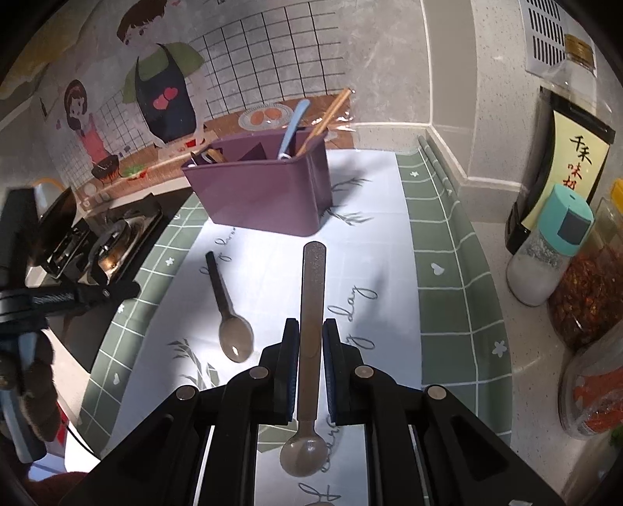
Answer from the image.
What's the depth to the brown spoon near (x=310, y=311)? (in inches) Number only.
4.1
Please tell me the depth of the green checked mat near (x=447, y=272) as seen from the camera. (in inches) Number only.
8.5
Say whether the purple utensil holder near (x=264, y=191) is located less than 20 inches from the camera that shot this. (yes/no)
Yes.
